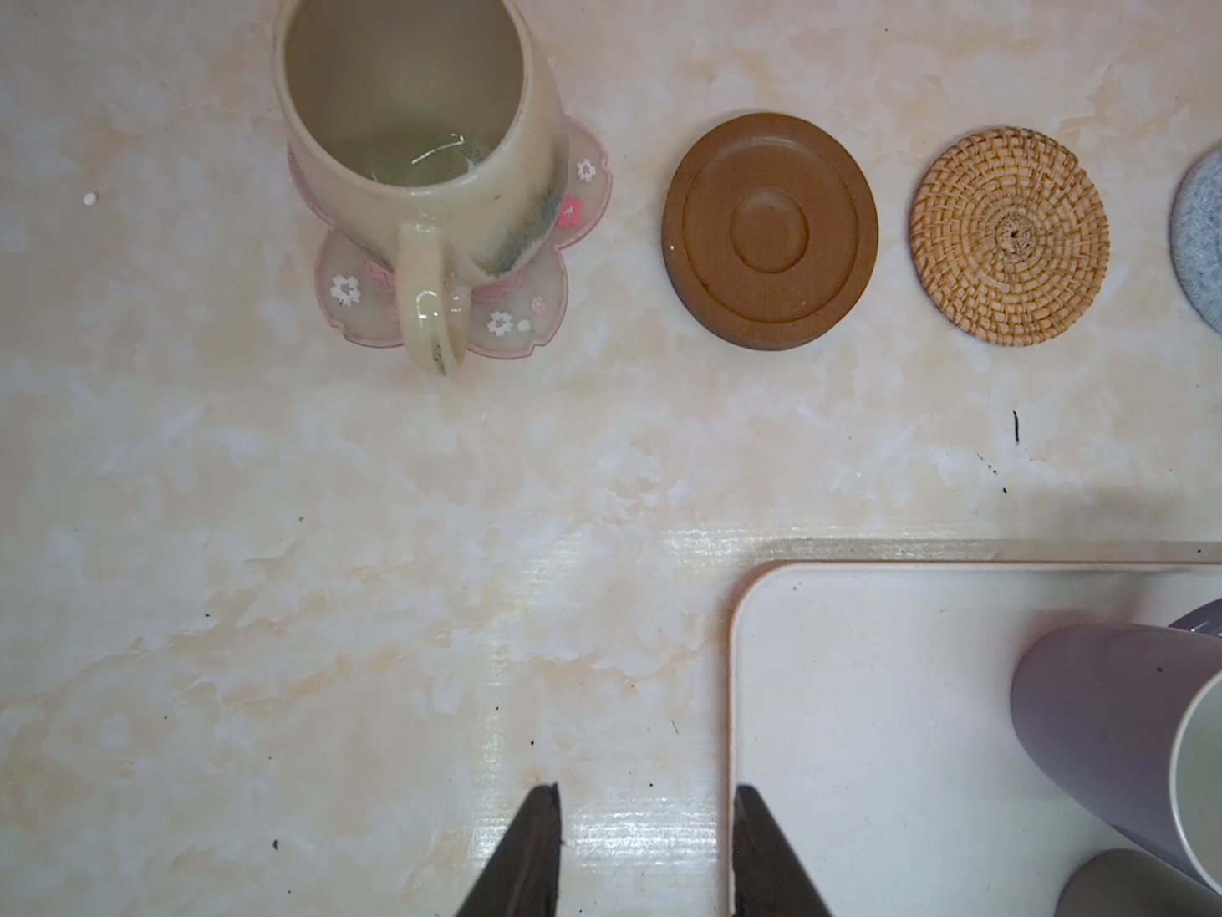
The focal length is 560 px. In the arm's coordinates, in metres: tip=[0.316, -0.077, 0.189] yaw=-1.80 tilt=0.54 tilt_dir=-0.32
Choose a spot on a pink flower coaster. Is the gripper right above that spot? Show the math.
Pink flower coaster: at (519, 308)
Where the gripper would land: (617, 631)
Offset right in the picture ≈ -0.048 m
Offset up in the picture ≈ 0.150 m
Picture right, in the arm's axes = (cos(yaw), sin(yaw)) = (cos(-1.80), sin(-1.80)) = (-0.227, -0.974)
Picture up, in the arm's axes = (-sin(yaw), cos(yaw)) = (0.974, -0.227)
Move = offset right × picture right + offset up × picture up = -0.048 × (-0.227, -0.974) + 0.150 × (0.974, -0.227) = (0.157, 0.013) m
New position = tip + move = (0.316, -0.077) + (0.157, 0.013) = (0.473, -0.064) m
Length of the move = √(0.157² + 0.013²) = 0.158 m
Lined up (within 0.02 m)? 0.158 ≥ 0.02, so no
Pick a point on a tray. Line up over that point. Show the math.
Tray: at (937, 838)
Where the gripper would land: (617, 631)
Offset right in the picture ≈ 0.158 m
Offset up in the picture ≈ -0.097 m
Picture right, in the arm's axes = (cos(yaw), sin(yaw)) = (cos(-1.80), sin(-1.80)) = (-0.227, -0.974)
Picture up, in the arm's axes = (-sin(yaw), cos(yaw)) = (0.974, -0.227)
Move = offset right × picture right + offset up × picture up = 0.158 × (-0.227, -0.974) + (-0.097) × (0.974, -0.227) = (-0.130, -0.132) m
New position = tip + move = (0.316, -0.077) + (-0.130, -0.132) = (0.186, -0.209) m
Length of the move = √((-0.130)² + (-0.132)²) = 0.185 m
Already lined up (within 0.02 m)? 0.185 ≥ 0.02, so no
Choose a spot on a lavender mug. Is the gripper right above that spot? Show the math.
Lavender mug: at (1166, 746)
Where the gripper would land: (617, 631)
Offset right in the picture ≈ 0.194 m
Offset up in the picture ≈ -0.028 m
Picture right, in the arm's axes = (cos(yaw), sin(yaw)) = (cos(-1.80), sin(-1.80)) = (-0.227, -0.974)
Picture up, in the arm's axes = (-sin(yaw), cos(yaw)) = (0.974, -0.227)
Move = offset right × picture right + offset up × picture up = 0.194 × (-0.227, -0.974) + (-0.028) × (0.974, -0.227) = (-0.071, -0.183) m
New position = tip + move = (0.316, -0.077) + (-0.071, -0.183) = (0.245, -0.260) m
Length of the move = √((-0.071)² + (-0.183)²) = 0.196 m
Lined up (within 0.02 m)? 0.196 ≥ 0.02, so no
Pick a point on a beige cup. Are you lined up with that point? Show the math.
Beige cup: at (419, 99)
Where the gripper would land: (617, 631)
Offset right in the picture ≈ -0.087 m
Offset up in the picture ≈ 0.222 m
Picture right, in the arm's axes = (cos(yaw), sin(yaw)) = (cos(-1.80), sin(-1.80)) = (-0.227, -0.974)
Picture up, in the arm's axes = (-sin(yaw), cos(yaw)) = (0.974, -0.227)
Move = offset right × picture right + offset up × picture up = -0.087 × (-0.227, -0.974) + 0.222 × (0.974, -0.227) = (0.236, 0.034) m
New position = tip + move = (0.316, -0.077) + (0.236, 0.034) = (0.552, -0.043) m
Length of the move = √(0.236² + 0.034²) = 0.238 m
Lined up (within 0.02 m)? 0.238 ≥ 0.02, so no
